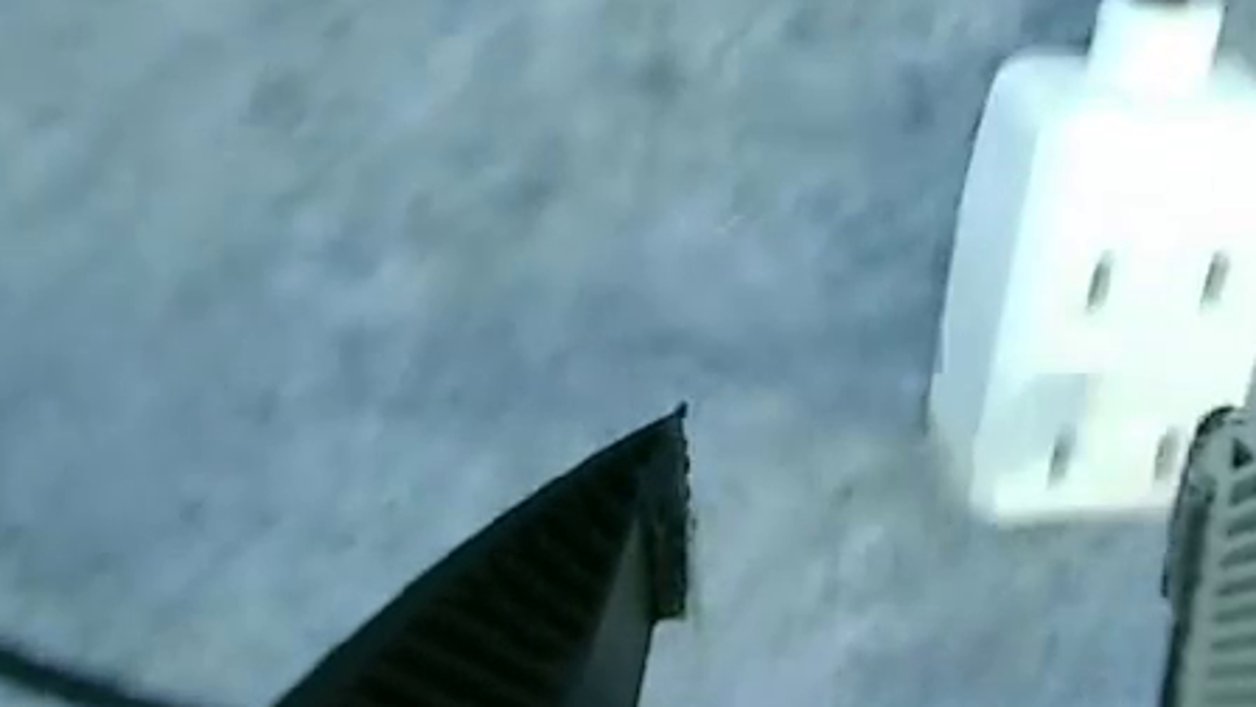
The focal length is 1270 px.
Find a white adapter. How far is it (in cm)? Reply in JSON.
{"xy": [1134, 192], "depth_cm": 12.4}
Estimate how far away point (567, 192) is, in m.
0.133
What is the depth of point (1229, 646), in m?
0.094
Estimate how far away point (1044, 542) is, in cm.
17.4
